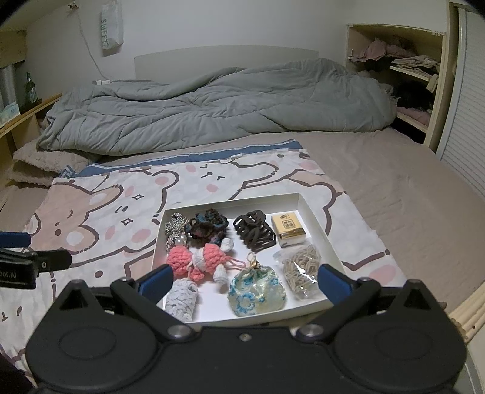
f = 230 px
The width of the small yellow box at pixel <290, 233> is 5.7 centimetres.
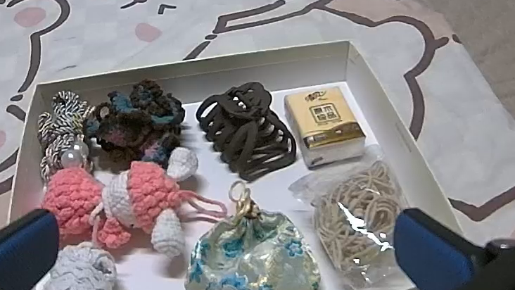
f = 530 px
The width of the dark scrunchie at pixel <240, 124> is 6.0 centimetres.
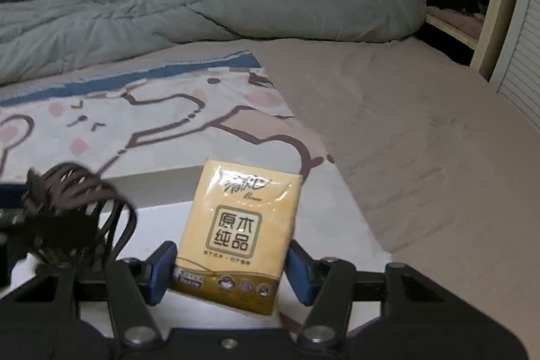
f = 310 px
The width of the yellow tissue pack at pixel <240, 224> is 4.4 centimetres.
